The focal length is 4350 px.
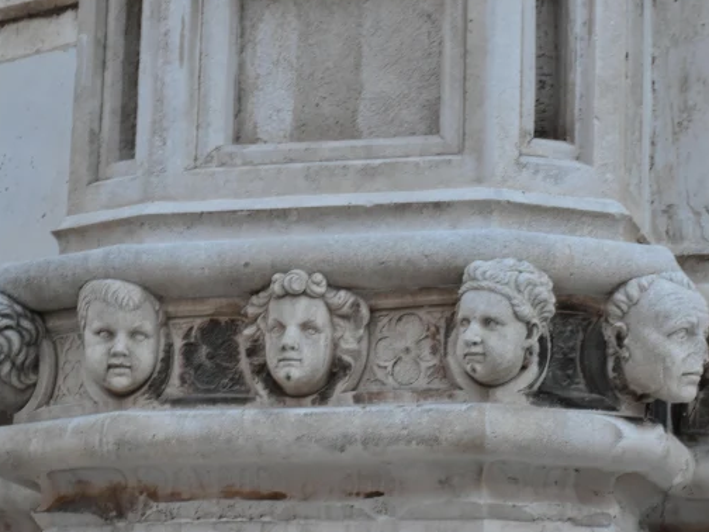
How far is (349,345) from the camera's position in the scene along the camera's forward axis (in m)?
6.36

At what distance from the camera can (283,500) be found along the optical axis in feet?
20.9

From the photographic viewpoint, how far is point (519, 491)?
20.6 feet

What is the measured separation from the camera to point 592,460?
6219 mm

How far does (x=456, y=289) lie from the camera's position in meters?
6.32

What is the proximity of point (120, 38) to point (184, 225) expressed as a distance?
0.50 meters

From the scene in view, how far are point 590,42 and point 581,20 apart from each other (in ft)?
0.16

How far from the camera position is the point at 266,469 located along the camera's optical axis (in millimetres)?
6344

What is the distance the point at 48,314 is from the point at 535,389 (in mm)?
922

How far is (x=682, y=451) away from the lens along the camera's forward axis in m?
6.55

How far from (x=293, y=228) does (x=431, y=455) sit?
1.71 feet

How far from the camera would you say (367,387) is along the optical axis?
6350 millimetres

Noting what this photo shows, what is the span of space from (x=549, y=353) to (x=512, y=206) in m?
0.22

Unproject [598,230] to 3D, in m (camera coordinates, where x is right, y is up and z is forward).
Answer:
(0.36, 0.05, 6.47)

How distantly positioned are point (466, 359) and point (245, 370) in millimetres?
428

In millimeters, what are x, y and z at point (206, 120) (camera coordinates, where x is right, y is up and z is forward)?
(-227, 223, 6654)

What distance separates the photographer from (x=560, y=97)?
6674mm

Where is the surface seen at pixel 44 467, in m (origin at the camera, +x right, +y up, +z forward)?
(-0.47, -0.30, 6.54)
